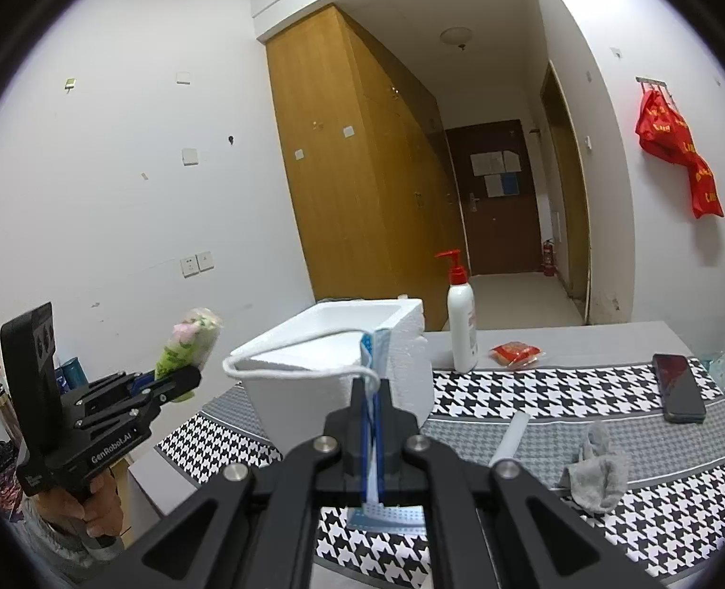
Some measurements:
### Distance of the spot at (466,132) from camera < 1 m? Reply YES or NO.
NO

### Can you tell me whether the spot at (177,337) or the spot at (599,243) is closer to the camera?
That would be the spot at (177,337).

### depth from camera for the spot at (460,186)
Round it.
I'd say 3.5 m.

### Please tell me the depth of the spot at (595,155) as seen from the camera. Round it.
Close to 1.1 m.

